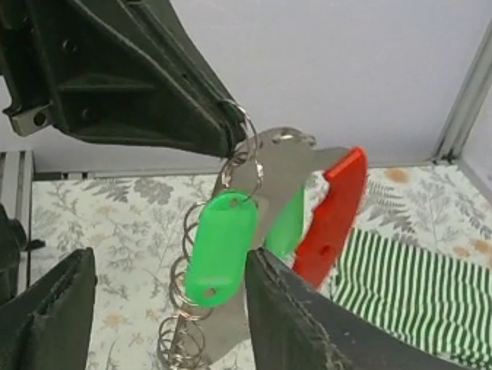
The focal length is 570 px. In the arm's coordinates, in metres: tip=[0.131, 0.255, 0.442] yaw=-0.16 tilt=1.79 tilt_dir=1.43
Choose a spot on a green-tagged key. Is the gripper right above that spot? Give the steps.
Green-tagged key: at (229, 218)
Where the gripper would land: below the image
Offset right in the image ≈ 0.022 m
Offset up in the image ≈ 0.050 m
Image right, in the arm's axes = (cos(yaw), sin(yaw)) = (cos(-0.16), sin(-0.16)) = (0.987, -0.159)
Image up, in the arm's axes = (-sin(yaw), cos(yaw)) = (0.159, 0.987)
Move = offset right × image right + offset up × image up = 0.022 × (0.987, -0.159) + 0.050 × (0.159, 0.987) = (0.030, 0.046) m
Goal = tip + move = (0.131, 0.255) + (0.030, 0.046) = (0.161, 0.301) m
Length of the move = √(0.030² + 0.046²) = 0.055 m
Lined up (within 0.02 m)? 0.055 ≥ 0.02, so no
